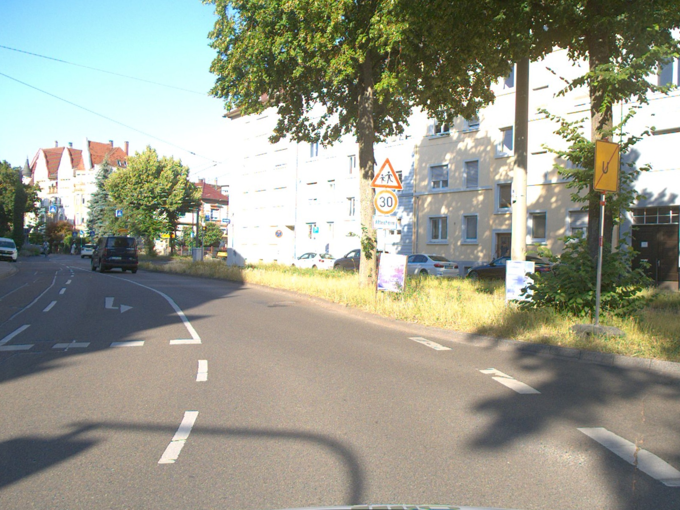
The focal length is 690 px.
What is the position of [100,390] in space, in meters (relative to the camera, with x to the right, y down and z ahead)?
(-2.54, 1.37, 7.41)

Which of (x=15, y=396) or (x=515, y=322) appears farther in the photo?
(x=515, y=322)

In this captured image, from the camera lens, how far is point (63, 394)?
23.8 ft

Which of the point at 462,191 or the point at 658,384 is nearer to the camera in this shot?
the point at 658,384

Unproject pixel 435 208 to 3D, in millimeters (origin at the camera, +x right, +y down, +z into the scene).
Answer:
(5735, -2674, 40858)

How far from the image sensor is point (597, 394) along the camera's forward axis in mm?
7000

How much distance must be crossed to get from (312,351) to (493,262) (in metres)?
21.8

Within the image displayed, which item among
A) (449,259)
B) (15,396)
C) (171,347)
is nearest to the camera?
(15,396)

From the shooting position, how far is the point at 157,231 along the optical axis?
79.3 m

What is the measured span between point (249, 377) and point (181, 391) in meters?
0.90

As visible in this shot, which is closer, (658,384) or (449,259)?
(658,384)

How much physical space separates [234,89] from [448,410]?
15428mm

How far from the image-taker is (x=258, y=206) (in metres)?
60.2

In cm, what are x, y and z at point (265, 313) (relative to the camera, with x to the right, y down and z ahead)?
(-167, 126, 1557)

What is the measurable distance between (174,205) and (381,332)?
228ft

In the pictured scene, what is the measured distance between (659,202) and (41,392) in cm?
2741

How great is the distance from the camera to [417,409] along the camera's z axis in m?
6.48

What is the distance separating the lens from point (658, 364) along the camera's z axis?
8667mm

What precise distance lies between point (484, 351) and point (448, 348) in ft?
2.01

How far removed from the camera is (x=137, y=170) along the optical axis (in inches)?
3018

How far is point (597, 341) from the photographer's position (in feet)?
31.9

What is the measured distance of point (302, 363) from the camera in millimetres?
8972

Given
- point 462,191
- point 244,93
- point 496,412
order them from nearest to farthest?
point 496,412, point 244,93, point 462,191
